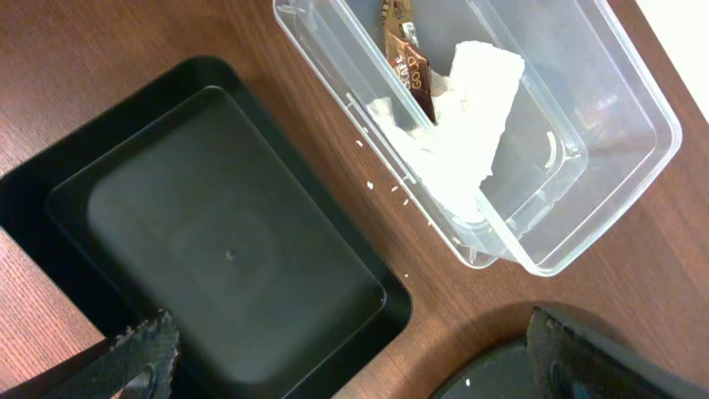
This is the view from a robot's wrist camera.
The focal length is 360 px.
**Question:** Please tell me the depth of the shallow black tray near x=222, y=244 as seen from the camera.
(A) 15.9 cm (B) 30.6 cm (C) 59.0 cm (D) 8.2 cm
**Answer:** B

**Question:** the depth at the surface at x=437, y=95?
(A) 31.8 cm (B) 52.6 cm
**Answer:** A

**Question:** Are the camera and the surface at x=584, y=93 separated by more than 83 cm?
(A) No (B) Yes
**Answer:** A

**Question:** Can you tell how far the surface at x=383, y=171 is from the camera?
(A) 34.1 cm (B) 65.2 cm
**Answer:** A

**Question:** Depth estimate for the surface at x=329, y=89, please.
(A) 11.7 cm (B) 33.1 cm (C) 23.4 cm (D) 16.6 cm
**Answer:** B

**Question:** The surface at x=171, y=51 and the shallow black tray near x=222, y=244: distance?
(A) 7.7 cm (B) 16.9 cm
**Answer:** B

